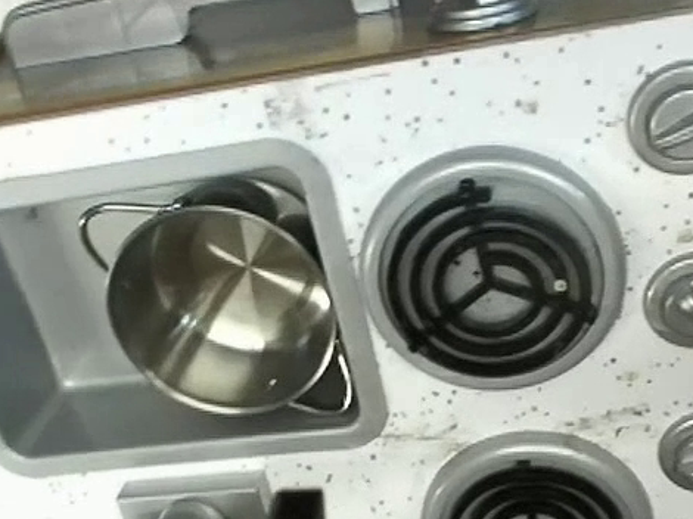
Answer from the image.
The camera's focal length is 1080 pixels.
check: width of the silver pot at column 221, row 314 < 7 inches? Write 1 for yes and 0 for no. 1
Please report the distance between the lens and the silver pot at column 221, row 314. It's roughly 23.5 inches from the lens.
